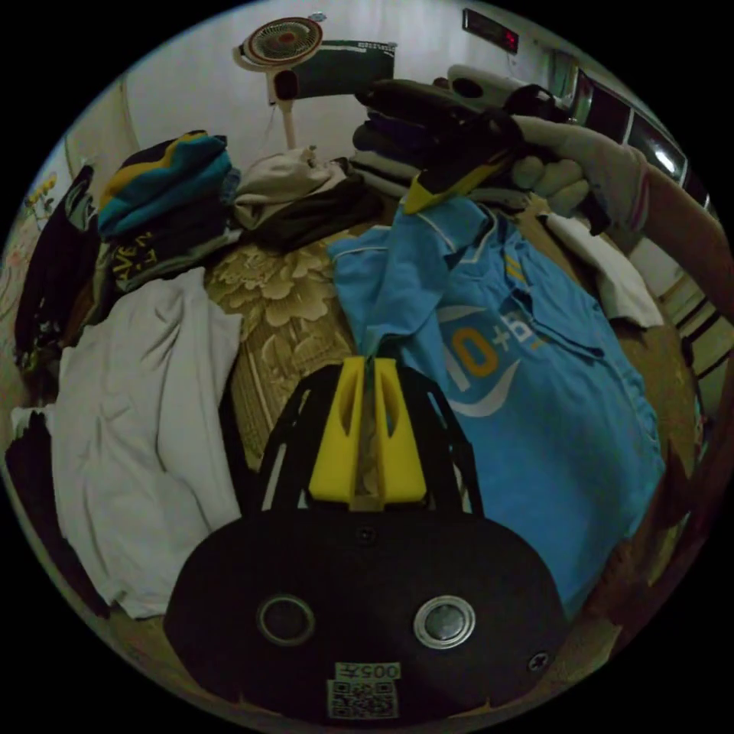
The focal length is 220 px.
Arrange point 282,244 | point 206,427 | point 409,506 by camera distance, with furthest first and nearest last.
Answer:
point 282,244 → point 206,427 → point 409,506

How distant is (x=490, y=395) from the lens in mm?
223

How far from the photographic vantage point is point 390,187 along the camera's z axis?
376 mm

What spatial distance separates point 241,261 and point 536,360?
49.4 cm

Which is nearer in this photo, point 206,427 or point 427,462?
point 427,462

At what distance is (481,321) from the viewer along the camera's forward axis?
0.255 m

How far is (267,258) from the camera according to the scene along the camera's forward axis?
1.030 feet

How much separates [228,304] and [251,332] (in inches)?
3.08

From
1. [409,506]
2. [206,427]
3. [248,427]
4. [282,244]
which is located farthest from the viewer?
[282,244]

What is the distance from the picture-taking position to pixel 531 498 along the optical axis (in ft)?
0.598

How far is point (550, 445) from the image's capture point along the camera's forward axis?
0.663ft

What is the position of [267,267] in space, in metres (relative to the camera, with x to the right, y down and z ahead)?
(-0.169, -0.172, 0.304)

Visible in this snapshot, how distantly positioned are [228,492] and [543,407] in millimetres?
337

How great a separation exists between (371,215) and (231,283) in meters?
0.279

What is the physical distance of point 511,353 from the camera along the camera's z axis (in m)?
0.241

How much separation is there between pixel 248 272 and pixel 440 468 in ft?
1.253

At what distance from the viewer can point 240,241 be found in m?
0.332

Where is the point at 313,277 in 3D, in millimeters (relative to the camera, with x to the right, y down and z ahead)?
(-83, -138, 290)

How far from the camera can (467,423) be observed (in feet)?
0.694

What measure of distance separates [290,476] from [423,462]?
0.046 metres

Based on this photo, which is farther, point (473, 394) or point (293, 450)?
point (473, 394)

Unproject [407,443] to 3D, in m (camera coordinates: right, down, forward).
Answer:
(0.014, 0.027, 0.077)

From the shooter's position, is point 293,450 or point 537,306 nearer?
point 293,450
